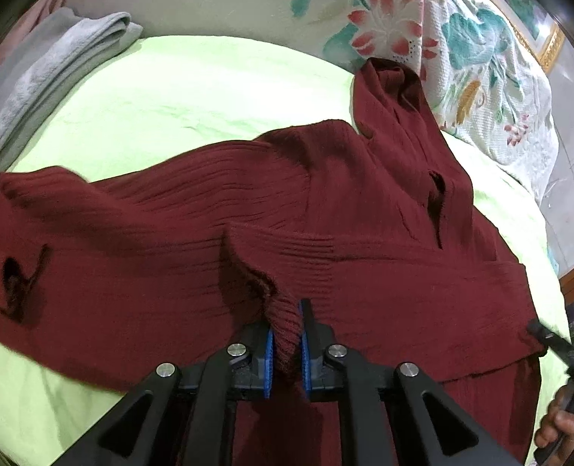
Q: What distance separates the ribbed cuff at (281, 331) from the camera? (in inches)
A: 4.1 inches.
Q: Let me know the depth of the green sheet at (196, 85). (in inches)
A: 7.9 inches.
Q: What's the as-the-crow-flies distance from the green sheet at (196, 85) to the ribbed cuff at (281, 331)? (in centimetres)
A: 24.5 centimetres.
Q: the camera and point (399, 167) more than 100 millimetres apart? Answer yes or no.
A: Yes.
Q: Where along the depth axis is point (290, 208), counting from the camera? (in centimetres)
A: 15.6 centimetres.
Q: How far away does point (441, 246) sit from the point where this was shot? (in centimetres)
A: 21.6 centimetres.
